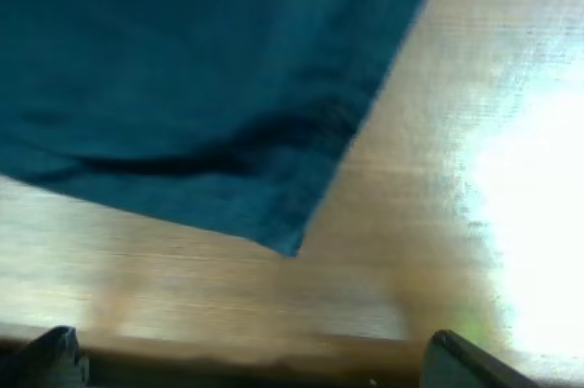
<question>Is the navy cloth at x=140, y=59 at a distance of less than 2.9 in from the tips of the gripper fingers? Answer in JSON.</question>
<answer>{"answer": false}</answer>
